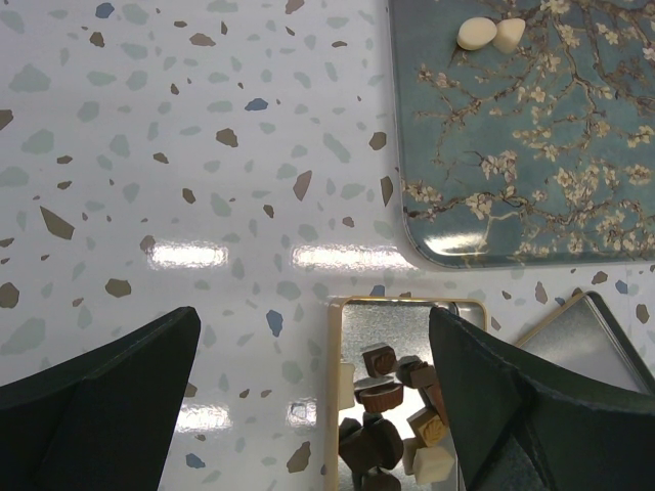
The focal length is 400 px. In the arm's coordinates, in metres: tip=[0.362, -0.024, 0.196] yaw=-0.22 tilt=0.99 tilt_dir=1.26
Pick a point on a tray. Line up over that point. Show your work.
Tray: at (528, 164)
Spot straight below the gripper: (287, 310)
Gap right in the image ≈ 0.221 m
Gap up in the image ≈ 0.136 m
Image right, in the arm's axes = (cos(yaw), sin(yaw)) = (cos(-0.22), sin(-0.22)) = (0.976, -0.218)
Image up, in the arm's axes = (-sin(yaw), cos(yaw)) = (0.218, 0.976)
Move = gap right × image right + gap up × image up = 0.221 × (0.976, -0.218) + 0.136 × (0.218, 0.976) = (0.245, 0.085) m
New position = tip + move = (0.362, -0.024) + (0.245, 0.085) = (0.607, 0.061) m
Distance to move = √(0.245² + 0.085²) = 0.259 m
Lined up to begin with (within 0.02 m)? 0.259 ≥ 0.02, so no
